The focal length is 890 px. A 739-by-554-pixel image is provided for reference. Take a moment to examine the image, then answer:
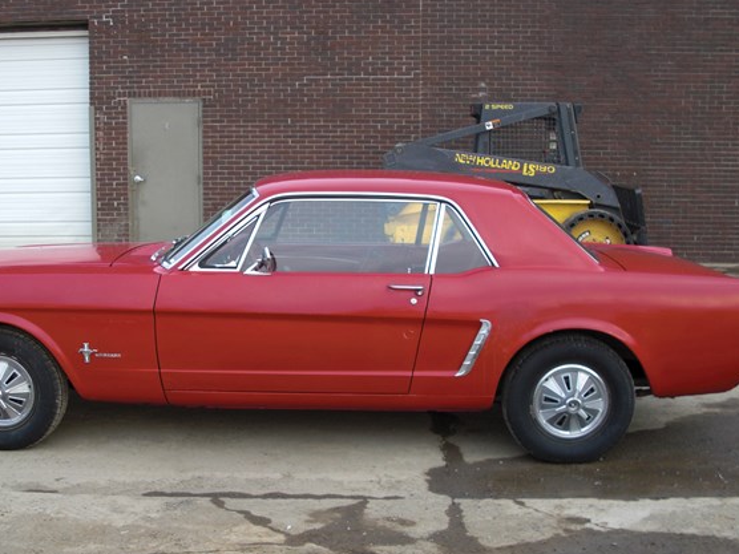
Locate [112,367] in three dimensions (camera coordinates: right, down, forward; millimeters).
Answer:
(-1449, 509, 4958)

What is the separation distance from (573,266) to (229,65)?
857 centimetres

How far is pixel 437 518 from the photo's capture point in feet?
14.2

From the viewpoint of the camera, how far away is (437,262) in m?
4.99

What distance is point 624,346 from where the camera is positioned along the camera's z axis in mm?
4970

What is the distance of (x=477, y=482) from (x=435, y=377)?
0.61m

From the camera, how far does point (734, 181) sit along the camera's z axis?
12672mm

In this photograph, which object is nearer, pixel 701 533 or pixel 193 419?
pixel 701 533

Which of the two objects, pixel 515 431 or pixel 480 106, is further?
pixel 480 106

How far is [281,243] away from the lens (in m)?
5.12

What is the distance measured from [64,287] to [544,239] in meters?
2.72

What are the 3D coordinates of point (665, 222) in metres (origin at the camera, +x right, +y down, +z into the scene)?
(4.18, -0.77, 12.75)

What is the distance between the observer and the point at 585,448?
5.00m

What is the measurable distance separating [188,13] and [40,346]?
8.49 metres

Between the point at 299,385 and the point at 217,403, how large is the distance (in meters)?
0.49

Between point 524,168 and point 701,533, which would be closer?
point 701,533

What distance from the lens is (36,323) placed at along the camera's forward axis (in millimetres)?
4927

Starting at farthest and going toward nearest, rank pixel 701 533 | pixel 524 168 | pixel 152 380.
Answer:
pixel 524 168
pixel 152 380
pixel 701 533

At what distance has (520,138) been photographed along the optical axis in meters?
12.0

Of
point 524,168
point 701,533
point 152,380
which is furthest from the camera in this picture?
point 524,168

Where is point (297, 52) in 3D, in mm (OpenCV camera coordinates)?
(-1009, -3124, 12383)

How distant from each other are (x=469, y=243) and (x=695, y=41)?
890 cm

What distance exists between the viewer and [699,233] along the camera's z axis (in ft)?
41.8
